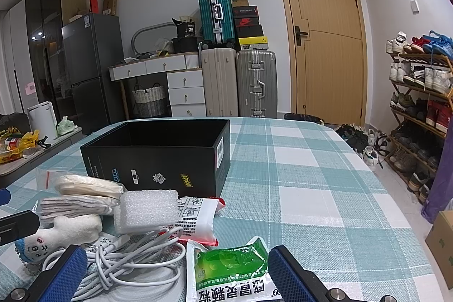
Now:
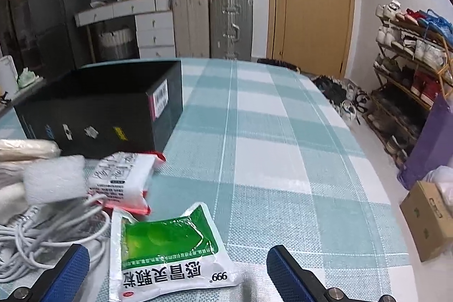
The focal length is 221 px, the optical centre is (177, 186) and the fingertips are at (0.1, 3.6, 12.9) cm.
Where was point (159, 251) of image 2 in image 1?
[230, 272]
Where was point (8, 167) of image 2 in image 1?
[81, 199]
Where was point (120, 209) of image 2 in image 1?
[192, 241]
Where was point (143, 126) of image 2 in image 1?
[207, 175]
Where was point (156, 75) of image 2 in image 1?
[216, 132]
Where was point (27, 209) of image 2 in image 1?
[97, 239]
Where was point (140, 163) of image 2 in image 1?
[206, 205]
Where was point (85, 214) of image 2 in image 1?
[165, 243]
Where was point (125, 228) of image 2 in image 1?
[199, 255]
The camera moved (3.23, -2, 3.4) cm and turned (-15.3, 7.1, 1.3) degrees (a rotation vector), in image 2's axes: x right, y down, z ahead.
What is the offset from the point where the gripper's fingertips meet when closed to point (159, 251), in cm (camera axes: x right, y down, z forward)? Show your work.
Match in image 1: (230, 272)
Lens distortion: too large to triangulate
Depth by eye ~ 13.3 cm
Right of the camera ~ -1.2 cm
Down from the camera ~ 4.1 cm
From the fingertips = (right, down, depth) - fingertips = (-1.2, 4.1, 13.3) - (0.1, 3.6, 12.9) = (-1.3, 0.5, 0.4) cm
Between the fingers? yes
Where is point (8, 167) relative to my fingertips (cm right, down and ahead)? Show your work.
Match in image 1: (81, 199)
Lens distortion: too large to triangulate
Depth by eye ~ 15.2 cm
Right of the camera ~ -15.1 cm
Down from the camera ~ -1.6 cm
From the fingertips = (right, down, depth) - fingertips = (-15.1, -1.6, 15.2) - (0.1, 3.6, 12.9) = (-15.2, -5.2, 2.3) cm
Between the fingers? no
